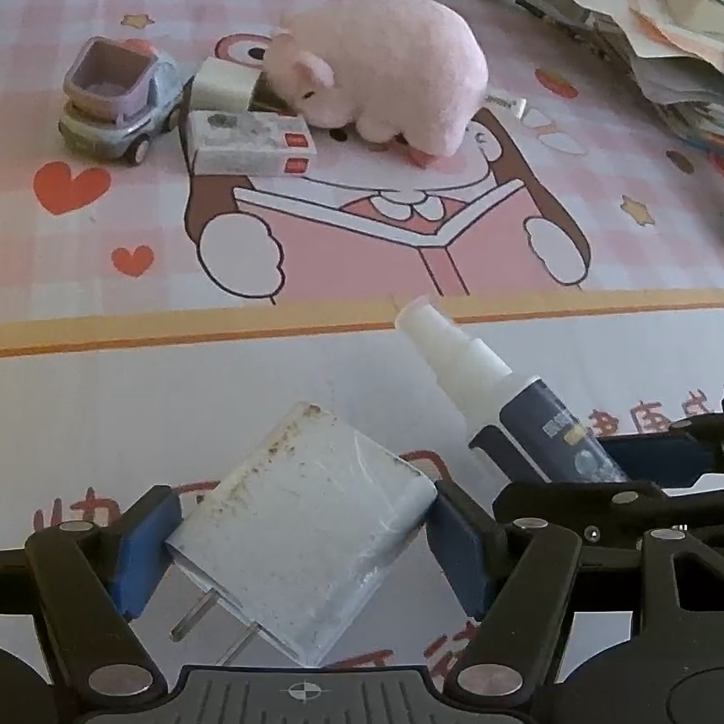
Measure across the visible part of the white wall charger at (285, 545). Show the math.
True span ≈ 4.1 cm
Edges: (210, 492), (365, 602)
Span in pixels = √((365 − 210)² + (602 − 492)²) = 190 px
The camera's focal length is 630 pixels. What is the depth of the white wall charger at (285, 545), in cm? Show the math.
Distance = focal length × true span ÷ span in pixels = 630 × 4.1 ÷ 190 = 13.6 cm
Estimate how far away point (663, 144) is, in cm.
42.2
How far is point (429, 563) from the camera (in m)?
0.194
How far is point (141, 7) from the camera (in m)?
0.354
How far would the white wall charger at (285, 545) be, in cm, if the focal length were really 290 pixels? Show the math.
Distance = focal length × true span ÷ span in pixels = 290 × 4.1 ÷ 190 = 6.3 cm
